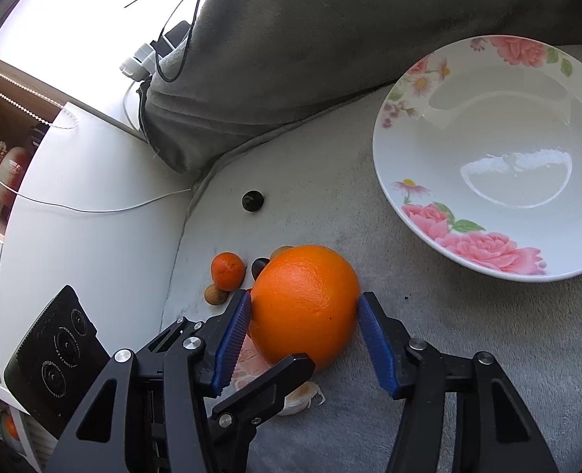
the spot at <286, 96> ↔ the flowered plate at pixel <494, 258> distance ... 26 cm
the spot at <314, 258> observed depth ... 12 cm
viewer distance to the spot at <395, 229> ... 15 cm
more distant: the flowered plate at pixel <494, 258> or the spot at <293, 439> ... The spot at <293, 439>
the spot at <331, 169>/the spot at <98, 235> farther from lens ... The spot at <98, 235>
